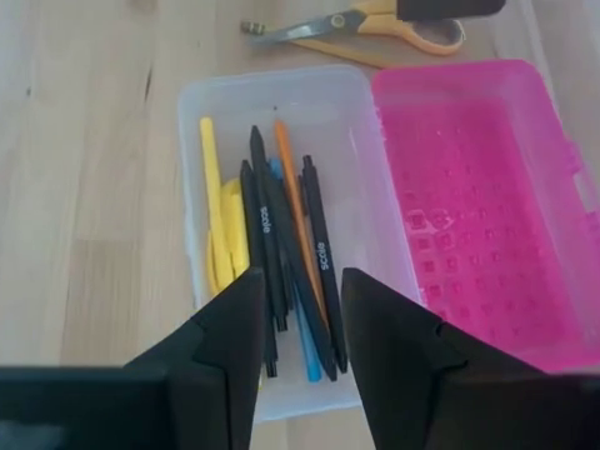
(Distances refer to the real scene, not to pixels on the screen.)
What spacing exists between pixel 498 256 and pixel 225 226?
196mm

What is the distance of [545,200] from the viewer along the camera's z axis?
326mm

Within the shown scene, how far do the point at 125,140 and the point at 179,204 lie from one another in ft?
0.208

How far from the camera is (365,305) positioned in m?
0.088

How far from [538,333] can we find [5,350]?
0.350 meters

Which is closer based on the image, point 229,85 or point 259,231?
point 259,231

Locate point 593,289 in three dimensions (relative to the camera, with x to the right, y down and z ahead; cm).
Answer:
(21.1, 4.7, 31.4)

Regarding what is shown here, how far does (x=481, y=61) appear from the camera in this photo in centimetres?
33.7

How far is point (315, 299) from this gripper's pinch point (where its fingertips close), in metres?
0.161

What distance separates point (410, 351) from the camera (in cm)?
6.9

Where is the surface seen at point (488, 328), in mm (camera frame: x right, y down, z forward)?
(127, 70, 290)

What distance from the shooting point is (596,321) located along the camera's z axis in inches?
12.09

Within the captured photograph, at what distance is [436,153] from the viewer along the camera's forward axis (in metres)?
0.323

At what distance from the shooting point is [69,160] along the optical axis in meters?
0.274

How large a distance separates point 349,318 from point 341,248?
7.55 inches

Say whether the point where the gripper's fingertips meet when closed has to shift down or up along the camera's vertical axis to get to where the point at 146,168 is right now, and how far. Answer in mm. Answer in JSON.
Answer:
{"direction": "up", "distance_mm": 59}

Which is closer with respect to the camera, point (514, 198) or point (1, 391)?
point (1, 391)

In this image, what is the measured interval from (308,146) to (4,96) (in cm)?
22.7

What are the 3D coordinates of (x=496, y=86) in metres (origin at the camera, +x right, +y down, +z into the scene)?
(0.160, -0.113, 0.348)

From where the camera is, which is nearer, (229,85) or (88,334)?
(88,334)

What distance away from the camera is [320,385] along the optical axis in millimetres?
261

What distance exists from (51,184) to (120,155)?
5.1 centimetres

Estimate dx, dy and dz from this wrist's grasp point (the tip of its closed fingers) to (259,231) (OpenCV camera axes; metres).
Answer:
(-0.028, -0.014, 0.162)

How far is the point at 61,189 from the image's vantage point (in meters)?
0.267

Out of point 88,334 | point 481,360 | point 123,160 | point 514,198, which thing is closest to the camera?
point 481,360

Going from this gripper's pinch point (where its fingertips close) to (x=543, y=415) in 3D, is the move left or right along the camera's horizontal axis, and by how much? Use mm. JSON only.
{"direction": "right", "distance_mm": 24}

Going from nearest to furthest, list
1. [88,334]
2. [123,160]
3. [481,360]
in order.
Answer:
[481,360]
[88,334]
[123,160]
